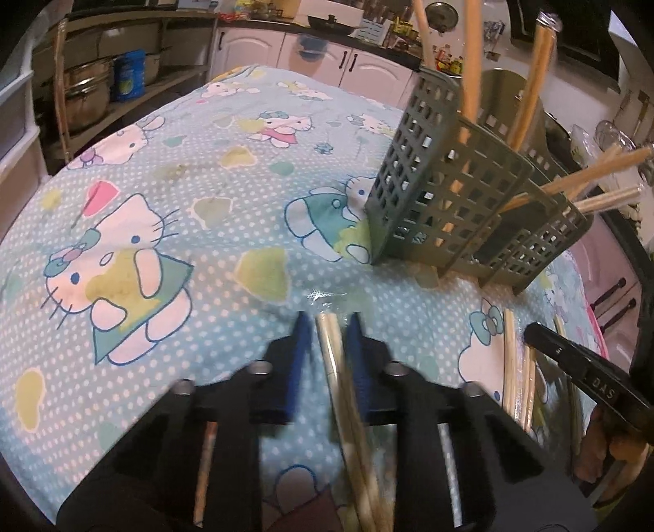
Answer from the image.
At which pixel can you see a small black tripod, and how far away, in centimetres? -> Small black tripod not visible.
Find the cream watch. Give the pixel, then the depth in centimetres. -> Can't see any cream watch.
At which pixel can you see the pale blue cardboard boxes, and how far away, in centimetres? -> Not in the image.
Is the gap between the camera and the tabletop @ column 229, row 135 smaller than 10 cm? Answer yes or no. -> No.
